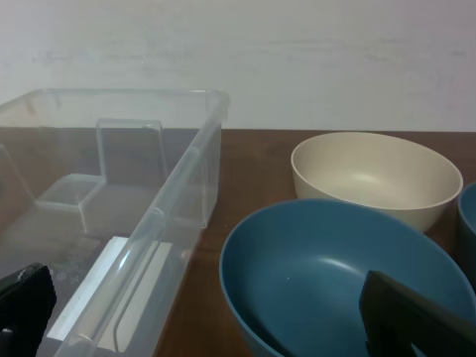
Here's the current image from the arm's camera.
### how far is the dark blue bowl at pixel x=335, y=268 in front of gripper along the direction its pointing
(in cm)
16.4 centimeters

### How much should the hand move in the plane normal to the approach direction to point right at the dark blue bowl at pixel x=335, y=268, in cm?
12.2 centimeters to the right / 12.9 centimeters down

